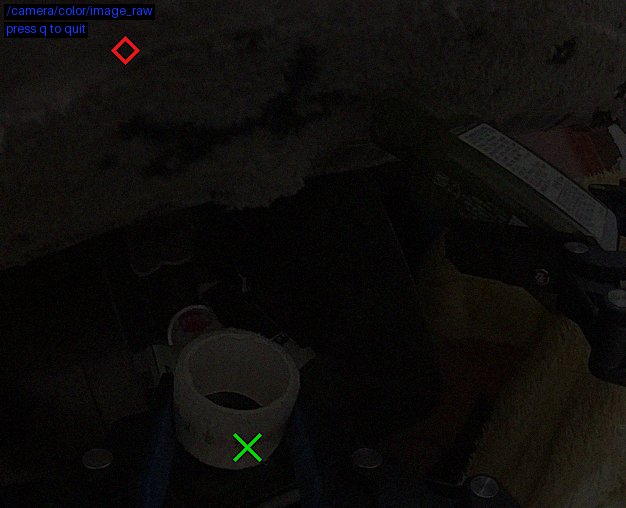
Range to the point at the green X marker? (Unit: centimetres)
9.2 cm

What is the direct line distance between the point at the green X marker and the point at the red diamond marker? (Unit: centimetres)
10.7 cm

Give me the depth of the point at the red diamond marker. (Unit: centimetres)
8.4 cm

